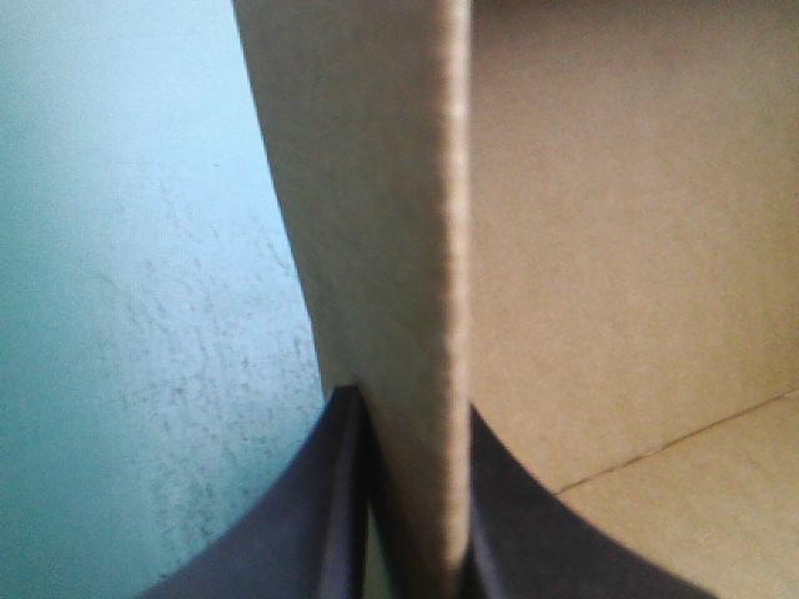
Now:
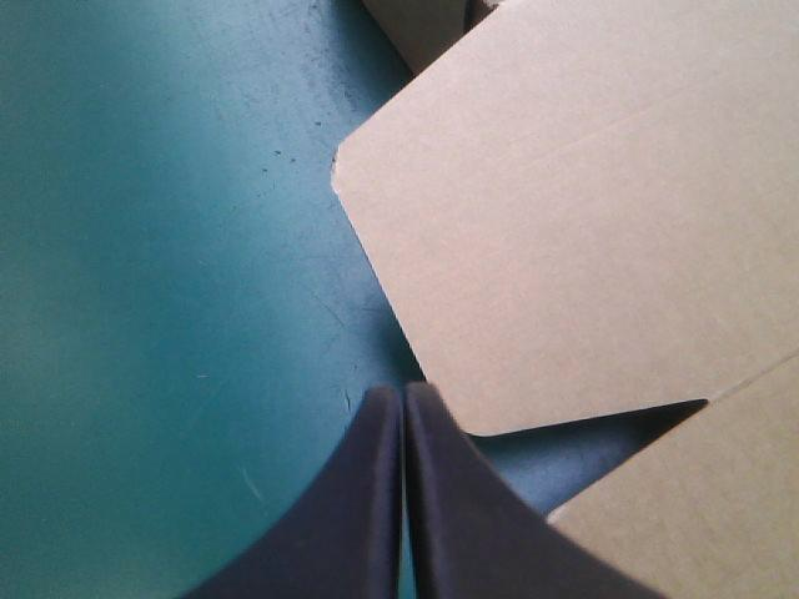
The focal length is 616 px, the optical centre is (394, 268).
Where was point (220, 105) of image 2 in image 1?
[41, 552]
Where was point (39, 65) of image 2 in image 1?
out of view
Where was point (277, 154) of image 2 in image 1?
out of view
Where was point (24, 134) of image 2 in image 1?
out of view
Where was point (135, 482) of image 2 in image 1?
out of view
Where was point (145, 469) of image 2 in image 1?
out of view
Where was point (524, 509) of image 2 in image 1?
on the gripper
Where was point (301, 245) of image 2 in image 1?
out of view
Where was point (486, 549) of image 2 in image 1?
on the gripper
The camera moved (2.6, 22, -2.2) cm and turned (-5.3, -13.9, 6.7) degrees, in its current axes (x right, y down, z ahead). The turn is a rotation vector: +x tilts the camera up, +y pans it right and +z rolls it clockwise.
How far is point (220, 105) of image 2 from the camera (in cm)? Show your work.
In image 1: (41, 552)
Lens distortion: small
Without the rotation = (41, 552) rotated by (5.3, 13.9, -6.7) degrees = (254, 489)
Disparity in y = 489 - 105 = 384 px
Pixels from centre = 489 - 268 = 221 px
Depth = (focal length * move down - pixels from centre * move ahead) / disparity = (616 * 22 - 221 * (-2.2)) / 384 = (13552 - (-486.2)) / 384 = 14038.2 / 384 = 36.6 cm
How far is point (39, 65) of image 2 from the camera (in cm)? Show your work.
In image 1: out of view, so can't triangulate
Depth ≈ 38.4 cm
